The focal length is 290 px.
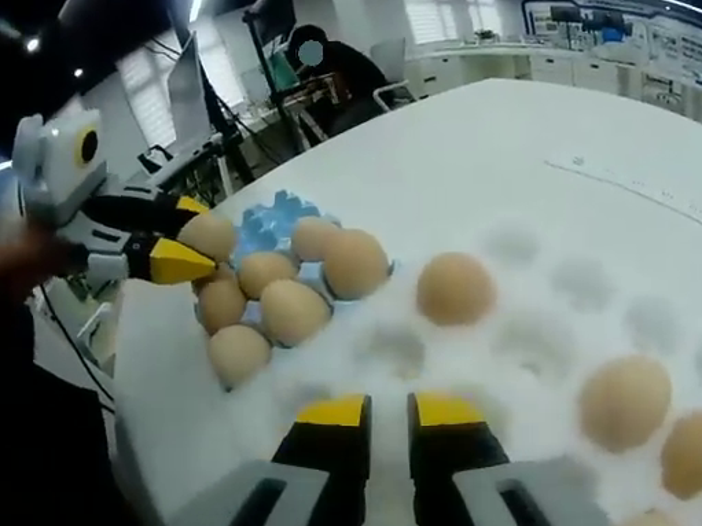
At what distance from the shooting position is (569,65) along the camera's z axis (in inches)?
55.94

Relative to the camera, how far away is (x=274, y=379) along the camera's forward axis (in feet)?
0.49

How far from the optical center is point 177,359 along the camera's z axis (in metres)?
0.23

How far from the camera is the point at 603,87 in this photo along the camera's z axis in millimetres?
1274

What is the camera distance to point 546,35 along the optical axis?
2.79m

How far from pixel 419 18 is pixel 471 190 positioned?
15.964ft

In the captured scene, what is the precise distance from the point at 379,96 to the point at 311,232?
1784mm

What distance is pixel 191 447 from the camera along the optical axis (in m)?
0.16

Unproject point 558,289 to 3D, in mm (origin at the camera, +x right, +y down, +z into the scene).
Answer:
(113, 15, 128)

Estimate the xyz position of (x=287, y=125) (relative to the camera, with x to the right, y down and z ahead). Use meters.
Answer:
(-0.455, -0.928, 1.788)

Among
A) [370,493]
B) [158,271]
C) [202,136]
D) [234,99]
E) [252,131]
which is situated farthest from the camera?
[234,99]

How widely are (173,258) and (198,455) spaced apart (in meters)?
0.14

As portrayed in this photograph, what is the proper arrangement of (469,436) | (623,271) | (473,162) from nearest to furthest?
(469,436) → (623,271) → (473,162)

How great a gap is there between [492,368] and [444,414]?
0.04m

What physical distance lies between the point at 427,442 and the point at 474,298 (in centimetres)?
8.0

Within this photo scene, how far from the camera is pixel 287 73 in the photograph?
1418 mm

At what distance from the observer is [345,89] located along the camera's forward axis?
1784mm

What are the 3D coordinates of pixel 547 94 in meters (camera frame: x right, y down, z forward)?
(0.480, -0.435, 0.512)

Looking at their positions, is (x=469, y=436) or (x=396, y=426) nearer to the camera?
(x=469, y=436)

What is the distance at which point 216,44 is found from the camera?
2914 millimetres

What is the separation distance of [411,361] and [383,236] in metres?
0.15

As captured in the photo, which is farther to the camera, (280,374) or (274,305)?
(274,305)

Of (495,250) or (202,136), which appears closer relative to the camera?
(495,250)
